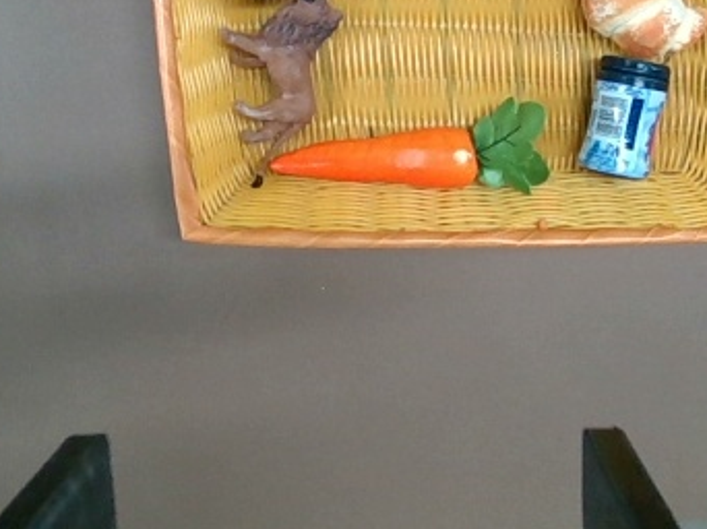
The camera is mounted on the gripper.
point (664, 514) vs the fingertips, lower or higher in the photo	lower
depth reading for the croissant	20 inches
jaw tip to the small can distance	16 inches
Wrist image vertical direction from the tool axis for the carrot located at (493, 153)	up
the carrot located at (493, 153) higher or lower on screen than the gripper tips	higher
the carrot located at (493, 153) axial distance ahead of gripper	15 inches
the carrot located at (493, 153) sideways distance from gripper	right: 3 inches
